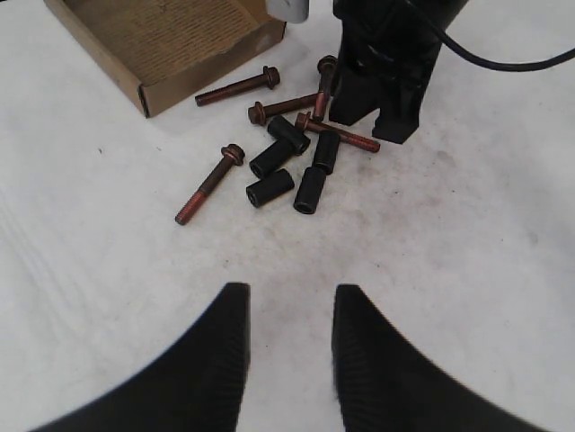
[INFO] distance from camera to the bench at (467,271): 33.9 cm
[INFO] depth at the spot at pixel (399,100): 25.7 cm
[INFO] range to the spot at pixel (216,22): 40.8 cm
[INFO] the cardboard box at (216,73) depth (from camera): 37.4 cm
[INFO] the spot at pixel (456,95)-the spot at pixel (441,247) closer to camera: The spot at pixel (441,247)
[INFO] estimated depth of the spot at pixel (222,77): 38.5 cm
